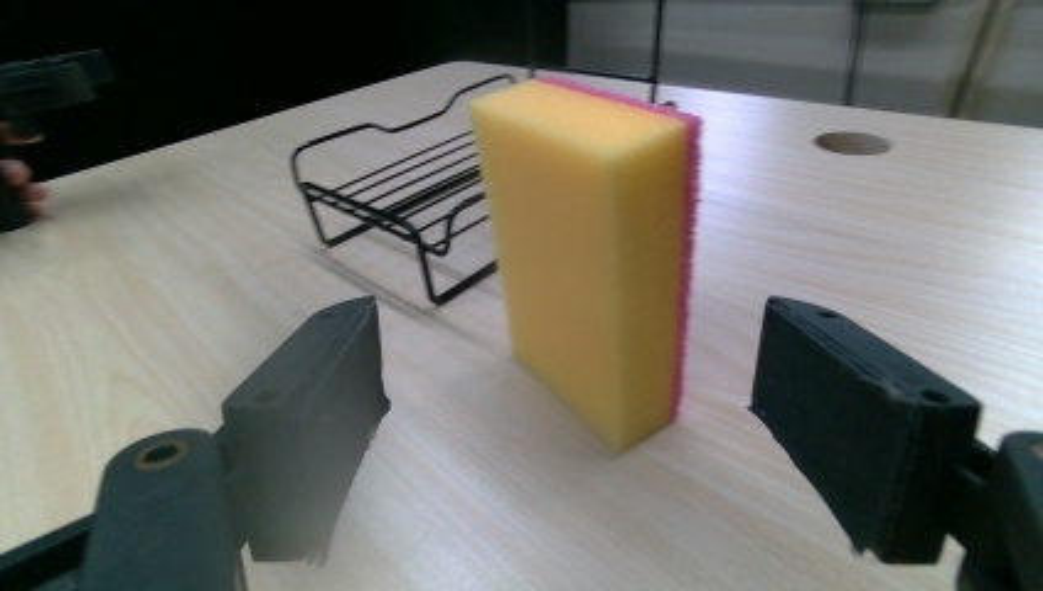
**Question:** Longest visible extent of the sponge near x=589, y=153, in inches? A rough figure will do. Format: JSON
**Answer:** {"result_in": 4}

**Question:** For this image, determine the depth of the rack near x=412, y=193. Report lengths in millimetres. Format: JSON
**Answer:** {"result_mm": 384}

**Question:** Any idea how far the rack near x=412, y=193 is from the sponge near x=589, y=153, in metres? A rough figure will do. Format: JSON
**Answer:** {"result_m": 0.28}

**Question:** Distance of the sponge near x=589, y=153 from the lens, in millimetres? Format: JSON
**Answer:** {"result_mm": 128}

